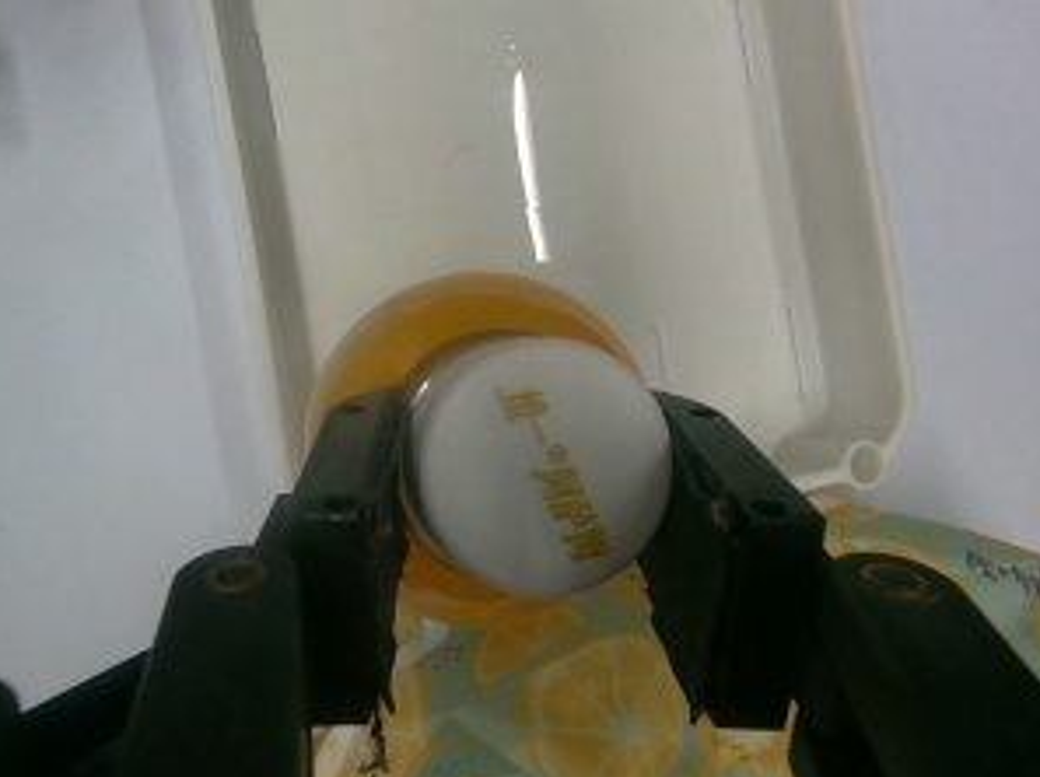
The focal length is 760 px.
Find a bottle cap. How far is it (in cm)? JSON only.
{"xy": [541, 446], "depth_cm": 9.1}
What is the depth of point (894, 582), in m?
0.07
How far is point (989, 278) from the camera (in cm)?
29.9
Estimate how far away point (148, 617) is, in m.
0.24
